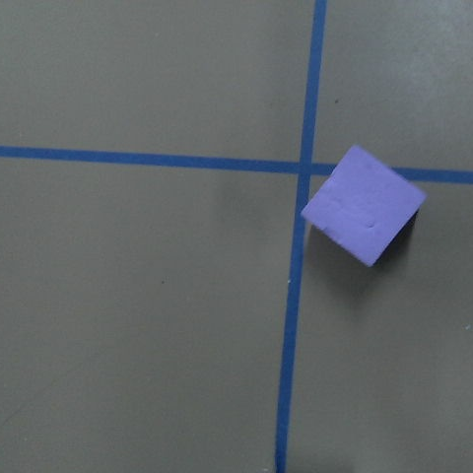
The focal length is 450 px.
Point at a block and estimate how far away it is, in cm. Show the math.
Pixel: (366, 202)
Opposite edges: (335, 242), (390, 170)
Size in the image = sqrt((390 - 335)^2 + (242 - 170)^2) = 91 px
Physical size ≈ 5.9 cm
Depth = focal length * physical size / size in the image = 450 * 5.9 / 91 = 29.2 cm
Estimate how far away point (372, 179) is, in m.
0.294
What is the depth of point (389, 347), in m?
0.336
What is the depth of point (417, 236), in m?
0.338
